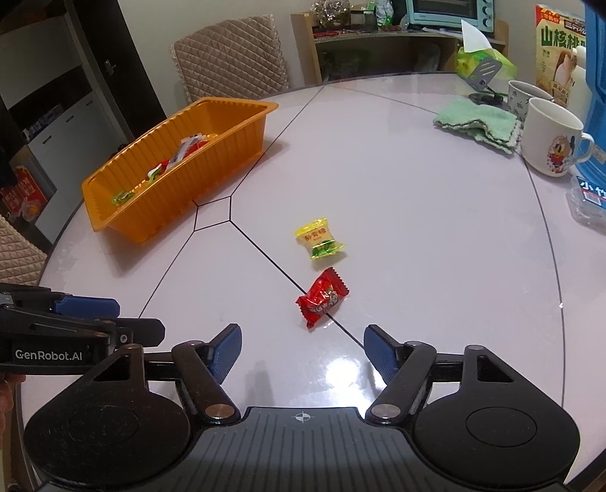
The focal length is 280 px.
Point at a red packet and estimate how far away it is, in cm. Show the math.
Location: (323, 297)
Edge pixels: (302, 315), (340, 278)
Span in pixels = √((340 − 302)² + (315 − 278)²) = 53 px
Physical span ≈ 3.9 cm
Depth = focal length × physical span / span in pixels = 280 × 3.9 / 53 = 20.6 cm
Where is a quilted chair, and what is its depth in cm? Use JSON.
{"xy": [231, 68], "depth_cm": 91.8}
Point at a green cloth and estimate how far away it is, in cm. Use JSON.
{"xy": [477, 123], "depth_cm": 29.7}
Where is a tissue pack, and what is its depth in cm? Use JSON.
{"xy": [465, 64], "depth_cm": 43.3}
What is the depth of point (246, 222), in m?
0.294
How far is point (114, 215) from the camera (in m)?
0.242
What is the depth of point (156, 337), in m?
0.164
